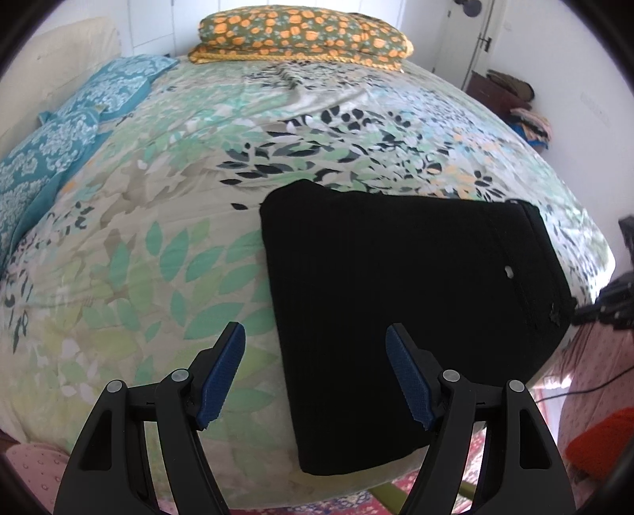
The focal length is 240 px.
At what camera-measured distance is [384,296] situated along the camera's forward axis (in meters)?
0.21

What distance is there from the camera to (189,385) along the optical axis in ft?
0.22

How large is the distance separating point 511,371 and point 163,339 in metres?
0.34

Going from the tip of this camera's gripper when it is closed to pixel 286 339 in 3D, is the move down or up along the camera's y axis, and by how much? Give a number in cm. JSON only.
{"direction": "down", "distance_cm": 2.5}

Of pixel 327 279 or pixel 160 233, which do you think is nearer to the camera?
pixel 327 279

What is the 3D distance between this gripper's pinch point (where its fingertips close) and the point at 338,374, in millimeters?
66

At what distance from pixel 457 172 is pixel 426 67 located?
10.301 ft

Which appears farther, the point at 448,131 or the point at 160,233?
the point at 448,131

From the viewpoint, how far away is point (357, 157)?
1.215ft

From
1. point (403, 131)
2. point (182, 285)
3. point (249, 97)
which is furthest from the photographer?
point (249, 97)

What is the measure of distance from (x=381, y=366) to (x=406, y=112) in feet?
1.96

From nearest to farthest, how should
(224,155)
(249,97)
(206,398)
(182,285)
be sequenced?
(206,398) → (182,285) → (224,155) → (249,97)

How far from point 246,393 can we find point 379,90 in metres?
0.79

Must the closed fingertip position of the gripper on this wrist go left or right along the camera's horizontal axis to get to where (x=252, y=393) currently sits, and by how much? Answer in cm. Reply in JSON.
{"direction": "left", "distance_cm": 4.6}

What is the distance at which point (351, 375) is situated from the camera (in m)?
0.17

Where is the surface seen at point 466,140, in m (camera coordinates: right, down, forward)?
(0.388, -0.309, 0.474)

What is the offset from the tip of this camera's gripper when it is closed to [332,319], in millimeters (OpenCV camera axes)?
(15, 11, 64)

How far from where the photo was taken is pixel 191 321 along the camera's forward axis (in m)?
0.20

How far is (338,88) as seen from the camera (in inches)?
21.92

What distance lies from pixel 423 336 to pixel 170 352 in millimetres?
220

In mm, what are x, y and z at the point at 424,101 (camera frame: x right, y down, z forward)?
(348, -507, 592)

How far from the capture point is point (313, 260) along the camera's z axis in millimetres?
222

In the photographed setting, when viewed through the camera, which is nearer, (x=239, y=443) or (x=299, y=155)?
(x=239, y=443)

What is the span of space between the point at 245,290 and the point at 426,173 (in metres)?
0.34

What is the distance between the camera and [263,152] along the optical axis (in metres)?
0.36

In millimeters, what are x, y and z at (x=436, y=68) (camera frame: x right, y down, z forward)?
(1568, -2488, 2095)

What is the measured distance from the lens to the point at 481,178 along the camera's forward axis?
1.243 ft
